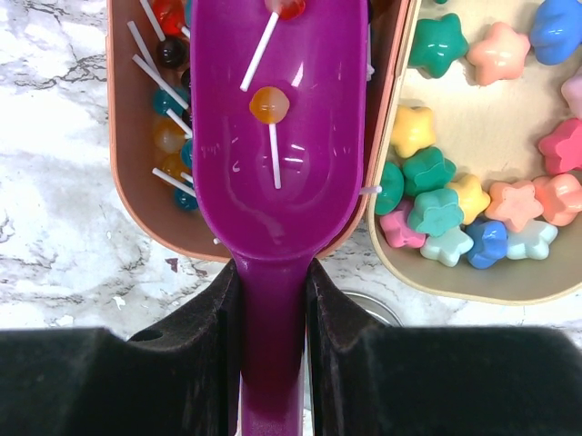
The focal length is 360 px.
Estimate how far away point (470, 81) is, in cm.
15.4
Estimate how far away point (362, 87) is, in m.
0.114
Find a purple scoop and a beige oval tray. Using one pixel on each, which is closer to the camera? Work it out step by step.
Purple scoop: pixel (274, 229), depth ≈ 13.0 cm
Beige oval tray: pixel (489, 127), depth ≈ 16.0 cm
Compare the depths: 13.0 < 16.0
Closer to the camera: purple scoop
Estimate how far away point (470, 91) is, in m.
0.156
